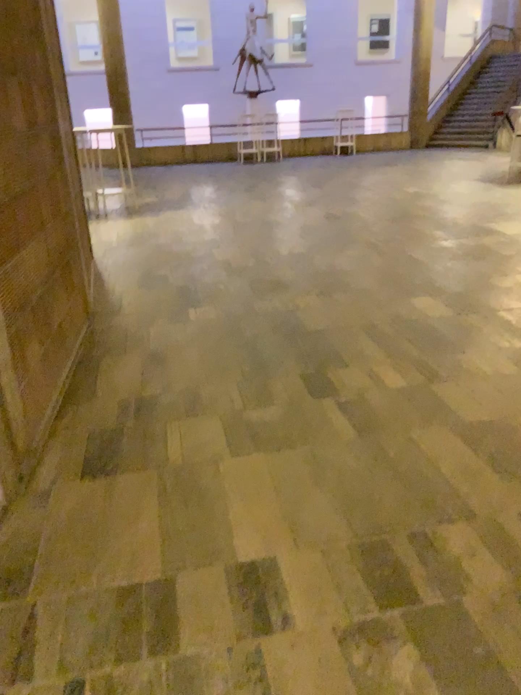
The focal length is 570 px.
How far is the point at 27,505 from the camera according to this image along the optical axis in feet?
7.32

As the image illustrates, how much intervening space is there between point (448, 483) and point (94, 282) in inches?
141

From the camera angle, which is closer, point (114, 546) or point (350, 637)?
point (350, 637)

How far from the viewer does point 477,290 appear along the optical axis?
4.45 meters

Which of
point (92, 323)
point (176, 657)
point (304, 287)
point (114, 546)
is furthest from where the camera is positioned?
point (304, 287)

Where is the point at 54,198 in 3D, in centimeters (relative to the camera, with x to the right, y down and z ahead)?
(-125, -86, 350)

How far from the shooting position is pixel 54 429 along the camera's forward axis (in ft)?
9.09

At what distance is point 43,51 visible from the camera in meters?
3.49

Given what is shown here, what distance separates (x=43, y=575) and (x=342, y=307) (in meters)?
2.84

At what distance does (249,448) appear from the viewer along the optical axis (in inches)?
101

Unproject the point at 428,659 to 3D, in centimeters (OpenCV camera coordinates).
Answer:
(45, 86, 154)

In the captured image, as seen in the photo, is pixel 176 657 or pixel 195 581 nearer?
pixel 176 657

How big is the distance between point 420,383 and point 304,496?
1151 mm

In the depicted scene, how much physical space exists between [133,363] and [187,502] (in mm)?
1418

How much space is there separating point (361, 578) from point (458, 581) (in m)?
0.30

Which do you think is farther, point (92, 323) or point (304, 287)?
point (304, 287)

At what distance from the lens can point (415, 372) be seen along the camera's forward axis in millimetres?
3176

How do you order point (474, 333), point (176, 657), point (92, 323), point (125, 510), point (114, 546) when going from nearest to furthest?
point (176, 657) → point (114, 546) → point (125, 510) → point (474, 333) → point (92, 323)

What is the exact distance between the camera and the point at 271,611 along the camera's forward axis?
1709mm

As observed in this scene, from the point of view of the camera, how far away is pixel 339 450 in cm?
250

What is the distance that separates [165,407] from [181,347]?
2.51 feet

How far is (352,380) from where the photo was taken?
123 inches

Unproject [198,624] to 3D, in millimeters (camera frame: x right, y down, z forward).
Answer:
(-180, 834, 1680)
